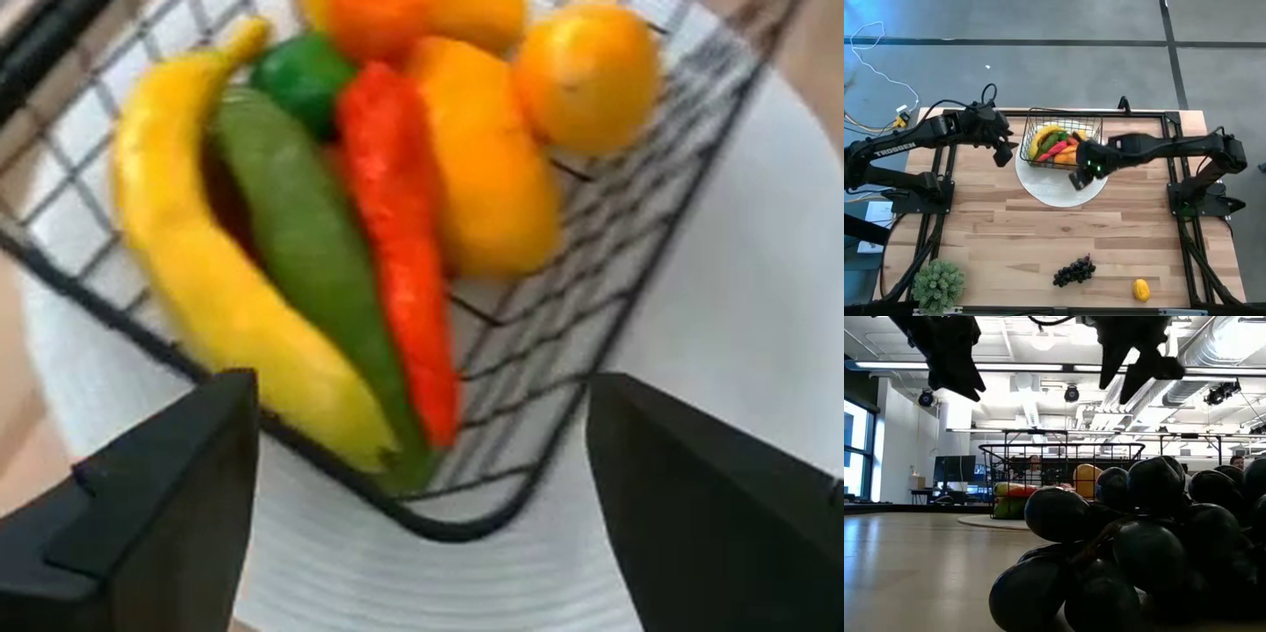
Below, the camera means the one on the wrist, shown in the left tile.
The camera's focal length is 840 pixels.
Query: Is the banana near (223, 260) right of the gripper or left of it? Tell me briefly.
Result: Horizontally, the banana near (223, 260) is offset from the gripper to the left.
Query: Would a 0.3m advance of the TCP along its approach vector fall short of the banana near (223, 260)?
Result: no
